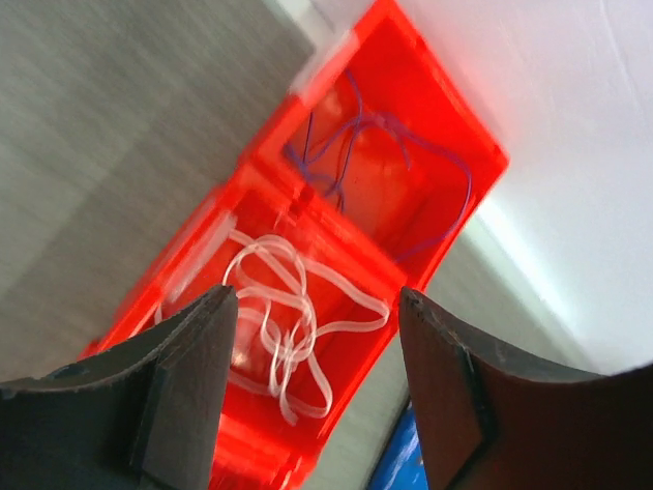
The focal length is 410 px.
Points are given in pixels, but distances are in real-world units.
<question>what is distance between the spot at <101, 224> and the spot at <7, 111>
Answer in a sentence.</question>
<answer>The segment joining the spot at <101, 224> and the spot at <7, 111> has a length of 7.3 cm.</answer>
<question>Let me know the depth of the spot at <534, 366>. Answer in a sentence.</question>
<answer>The z-distance from the camera to the spot at <534, 366> is 7.3 cm.</answer>
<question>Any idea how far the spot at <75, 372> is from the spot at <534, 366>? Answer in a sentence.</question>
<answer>The Euclidean distance from the spot at <75, 372> to the spot at <534, 366> measures 8.4 cm.</answer>
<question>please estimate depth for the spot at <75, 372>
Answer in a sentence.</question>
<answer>In camera coordinates, the spot at <75, 372> has a depth of 7.4 cm.</answer>
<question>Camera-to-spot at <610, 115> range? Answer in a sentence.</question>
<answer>The estimated depth of the spot at <610, 115> from the camera is 21.9 cm.</answer>
